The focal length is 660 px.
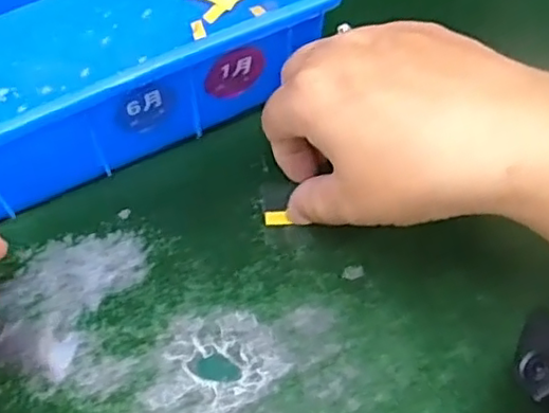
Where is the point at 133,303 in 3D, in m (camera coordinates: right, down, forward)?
(-0.061, 0.042, 0.281)

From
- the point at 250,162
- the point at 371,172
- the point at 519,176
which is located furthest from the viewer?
the point at 250,162

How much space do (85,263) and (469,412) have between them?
0.173 m

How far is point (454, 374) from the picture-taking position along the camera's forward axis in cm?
26.8

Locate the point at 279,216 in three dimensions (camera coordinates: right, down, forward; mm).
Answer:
(2, 5, 302)

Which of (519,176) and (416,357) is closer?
(519,176)

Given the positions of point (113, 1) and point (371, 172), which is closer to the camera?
point (371, 172)

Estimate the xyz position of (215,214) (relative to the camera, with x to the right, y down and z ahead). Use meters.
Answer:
(-0.028, 0.004, 0.304)

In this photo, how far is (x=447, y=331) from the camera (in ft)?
0.914

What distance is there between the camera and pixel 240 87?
305 millimetres

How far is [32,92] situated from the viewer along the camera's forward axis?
332mm

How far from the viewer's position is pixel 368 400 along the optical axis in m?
0.261

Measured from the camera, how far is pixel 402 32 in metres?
0.247

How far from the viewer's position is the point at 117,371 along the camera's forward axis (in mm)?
266

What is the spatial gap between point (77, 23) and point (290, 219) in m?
0.159

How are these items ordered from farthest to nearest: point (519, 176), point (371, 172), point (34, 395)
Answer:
point (34, 395) > point (371, 172) > point (519, 176)

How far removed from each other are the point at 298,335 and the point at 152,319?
0.204ft

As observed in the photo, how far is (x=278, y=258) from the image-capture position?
0.292 m

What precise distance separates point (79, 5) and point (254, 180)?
14.1 cm

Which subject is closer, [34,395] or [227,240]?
[34,395]

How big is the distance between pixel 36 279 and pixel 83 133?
6.7 centimetres

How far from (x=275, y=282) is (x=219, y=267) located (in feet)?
0.084

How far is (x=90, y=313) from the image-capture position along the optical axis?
0.278 metres
